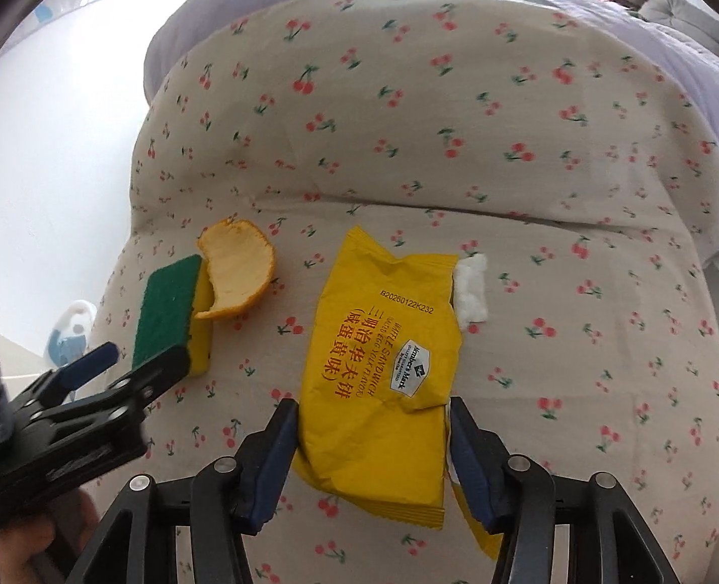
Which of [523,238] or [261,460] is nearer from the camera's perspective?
[261,460]

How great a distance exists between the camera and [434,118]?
0.488 feet

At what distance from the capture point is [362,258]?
14.2 centimetres

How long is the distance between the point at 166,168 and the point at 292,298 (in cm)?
16.0

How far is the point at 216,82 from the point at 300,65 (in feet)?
0.201

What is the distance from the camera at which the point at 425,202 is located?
7.62 inches

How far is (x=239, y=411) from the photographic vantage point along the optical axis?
0.171 m

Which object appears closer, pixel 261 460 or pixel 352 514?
pixel 261 460

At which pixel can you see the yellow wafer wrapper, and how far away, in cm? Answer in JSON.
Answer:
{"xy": [386, 374], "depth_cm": 11.0}

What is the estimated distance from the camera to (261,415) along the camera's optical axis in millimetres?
167

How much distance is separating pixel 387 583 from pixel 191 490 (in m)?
0.125

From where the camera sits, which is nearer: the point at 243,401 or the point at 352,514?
the point at 352,514

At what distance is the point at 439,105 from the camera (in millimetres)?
144

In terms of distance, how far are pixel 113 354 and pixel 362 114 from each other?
0.792 feet

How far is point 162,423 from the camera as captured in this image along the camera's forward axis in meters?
0.179

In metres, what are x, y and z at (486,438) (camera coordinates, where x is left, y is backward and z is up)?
(-0.038, -0.079, -0.043)

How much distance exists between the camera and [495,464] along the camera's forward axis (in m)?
0.067

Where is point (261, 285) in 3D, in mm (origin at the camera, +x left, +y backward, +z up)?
(60, -182, 5)
